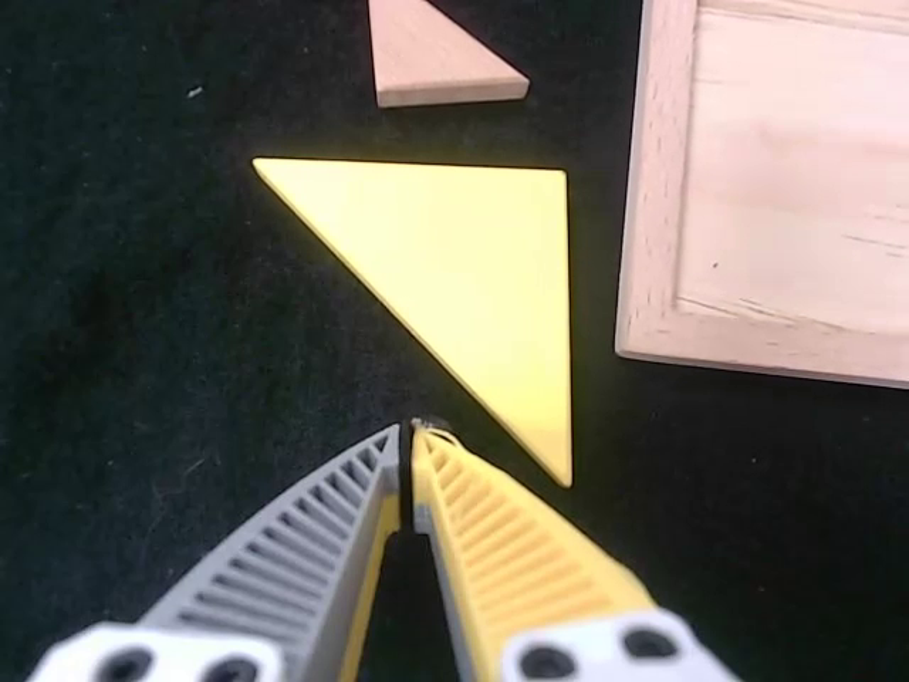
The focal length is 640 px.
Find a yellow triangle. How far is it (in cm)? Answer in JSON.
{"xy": [467, 270], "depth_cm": 14.2}
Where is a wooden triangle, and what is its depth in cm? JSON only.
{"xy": [435, 58], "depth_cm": 14.8}
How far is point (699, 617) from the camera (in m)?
0.134
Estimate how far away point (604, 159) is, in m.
0.145
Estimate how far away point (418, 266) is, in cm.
14.2
